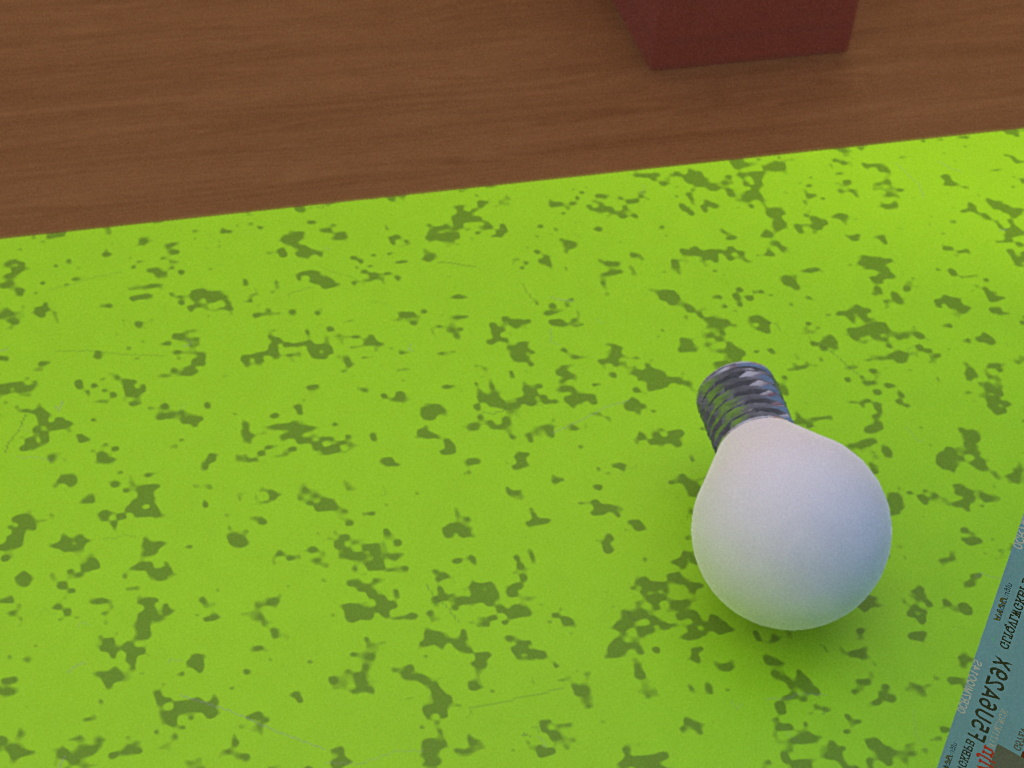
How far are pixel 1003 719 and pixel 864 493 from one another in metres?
0.161

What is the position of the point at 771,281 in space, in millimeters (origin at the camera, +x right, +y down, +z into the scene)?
(89, -35, 764)

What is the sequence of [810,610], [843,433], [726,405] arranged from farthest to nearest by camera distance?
[843,433] > [726,405] > [810,610]

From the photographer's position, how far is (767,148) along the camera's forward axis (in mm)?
2230

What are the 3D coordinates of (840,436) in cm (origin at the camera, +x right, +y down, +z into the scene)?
(10.5, 1.7, 71.0)

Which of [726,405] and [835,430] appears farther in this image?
[835,430]

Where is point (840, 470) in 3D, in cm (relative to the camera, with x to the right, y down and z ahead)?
(9.2, 2.4, 61.9)

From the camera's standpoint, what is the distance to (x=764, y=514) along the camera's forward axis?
2.008 feet

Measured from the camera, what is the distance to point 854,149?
0.824 m

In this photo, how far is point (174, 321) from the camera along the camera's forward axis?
72.5 centimetres

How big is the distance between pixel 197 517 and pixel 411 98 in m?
1.616

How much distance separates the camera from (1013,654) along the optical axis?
45.1 cm

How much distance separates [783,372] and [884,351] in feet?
0.124

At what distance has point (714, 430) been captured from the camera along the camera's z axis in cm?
66.3

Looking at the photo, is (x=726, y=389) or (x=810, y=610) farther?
(x=726, y=389)

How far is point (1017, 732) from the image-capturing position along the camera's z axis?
463 millimetres

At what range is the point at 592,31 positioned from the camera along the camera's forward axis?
92.88 inches

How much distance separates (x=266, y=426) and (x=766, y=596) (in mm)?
172

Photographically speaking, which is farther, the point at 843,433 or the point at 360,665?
the point at 843,433

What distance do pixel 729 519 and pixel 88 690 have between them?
183mm

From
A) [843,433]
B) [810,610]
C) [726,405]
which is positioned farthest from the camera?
[843,433]

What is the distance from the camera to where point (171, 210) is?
6.835 ft

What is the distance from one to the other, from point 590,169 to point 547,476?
1516 mm
